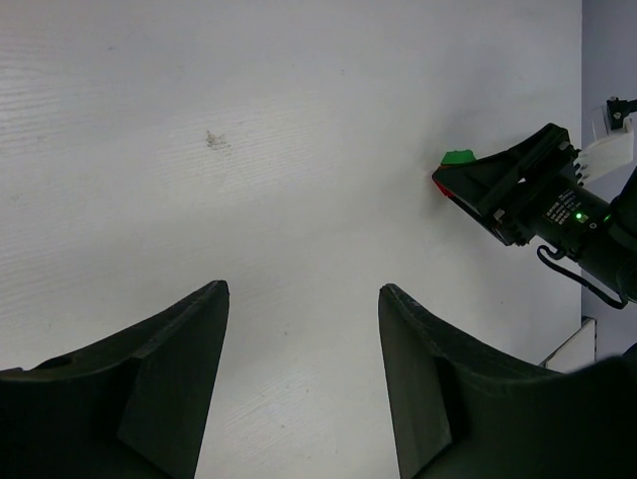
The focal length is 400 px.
[request] camera to point (387, 109) distance pls
[reply] roughly 40 cm
[request] camera to point (63, 158) distance pls
[reply] roughly 25 cm
[request] camera to point (469, 253) distance pls
[reply] roughly 50 cm
[request] camera to point (34, 289) distance pls
[reply] roughly 25 cm
